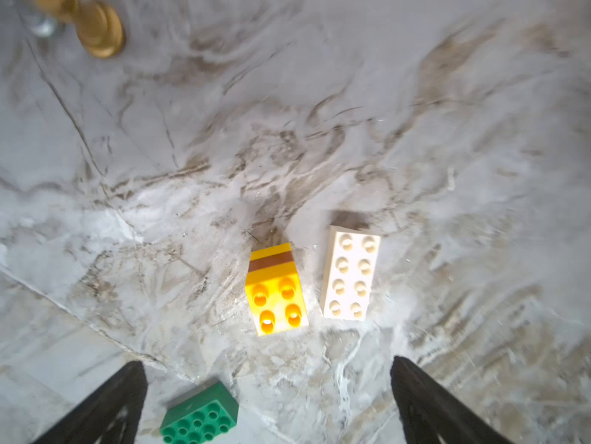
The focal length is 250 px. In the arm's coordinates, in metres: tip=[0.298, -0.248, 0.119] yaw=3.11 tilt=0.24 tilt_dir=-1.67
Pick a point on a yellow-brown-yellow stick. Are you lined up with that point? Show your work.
Yellow-brown-yellow stick: at (277, 289)
Where the gripper would land: (266, 301)
Gap right in the image ~ 0.007 m
Gap up in the image ~ 0.007 m
Image right, in the arm's axes = (cos(yaw), sin(yaw)) = (cos(3.11), sin(3.11)) = (-1.000, 0.032)
Image up, in the arm's axes = (-sin(yaw), cos(yaw)) = (-0.032, -1.000)
Move = gap right * image right + gap up * image up = 0.007 * (-1.000, 0.032) + 0.007 * (-0.032, -1.000) = (-0.007, -0.007) m
Goal = tip + move = (0.298, -0.248) + (-0.007, -0.007) = (0.291, -0.255) m
Length of the move = sqrt((-0.007)**2 + (-0.007)**2) = 0.010 m
Lined up (within 0.02 m)? 0.010 < 0.02, so yes
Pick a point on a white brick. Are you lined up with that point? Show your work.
White brick: at (351, 273)
Where the gripper would land: (266, 301)
Gap right in the image ~ 0.063 m
Gap up in the image ~ 0.001 m
Image right, in the arm's axes = (cos(yaw), sin(yaw)) = (cos(3.11), sin(3.11)) = (-1.000, 0.032)
Image up, in the arm's axes = (-sin(yaw), cos(yaw)) = (-0.032, -1.000)
Move = gap right * image right + gap up * image up = 0.063 * (-1.000, 0.032) + 0.001 * (-0.032, -1.000) = (-0.063, 0.001) m
Goal = tip + move = (0.298, -0.248) + (-0.063, 0.001) = (0.235, -0.247) m
Length of the move = sqrt((-0.063)**2 + 0.001**2) = 0.063 m
Lined up (within 0.02 m)? 0.063 >= 0.02, so no
